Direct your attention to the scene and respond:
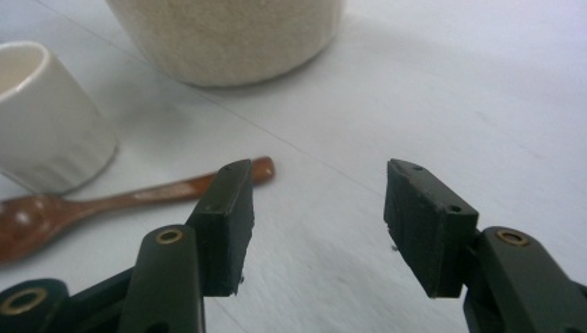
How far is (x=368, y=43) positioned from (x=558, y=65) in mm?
131

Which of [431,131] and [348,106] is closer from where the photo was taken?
[431,131]

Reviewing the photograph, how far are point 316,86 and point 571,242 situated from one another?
0.546 ft

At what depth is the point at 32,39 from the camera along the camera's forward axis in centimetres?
31.8

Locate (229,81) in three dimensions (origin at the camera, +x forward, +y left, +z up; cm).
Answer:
(20.7, 4.4, 5.8)

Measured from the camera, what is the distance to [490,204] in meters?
0.152

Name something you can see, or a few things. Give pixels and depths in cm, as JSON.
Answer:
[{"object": "tub", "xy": [229, 42], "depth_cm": 17.9}, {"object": "spoon", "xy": [140, 199], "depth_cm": 17.2}]

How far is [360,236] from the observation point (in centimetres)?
14.9

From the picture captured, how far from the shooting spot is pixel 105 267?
15.5 centimetres

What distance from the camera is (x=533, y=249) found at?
0.063m

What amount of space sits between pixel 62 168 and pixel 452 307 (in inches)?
8.31

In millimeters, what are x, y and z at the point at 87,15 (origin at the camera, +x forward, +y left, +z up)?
(340, 233, 170)

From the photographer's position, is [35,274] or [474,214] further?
[35,274]

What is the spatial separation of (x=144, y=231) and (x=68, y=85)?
0.090 meters

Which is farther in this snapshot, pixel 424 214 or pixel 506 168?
pixel 506 168

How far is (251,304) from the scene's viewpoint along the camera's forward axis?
136mm

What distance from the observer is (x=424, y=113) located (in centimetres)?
19.3

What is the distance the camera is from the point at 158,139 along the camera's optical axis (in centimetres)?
20.7
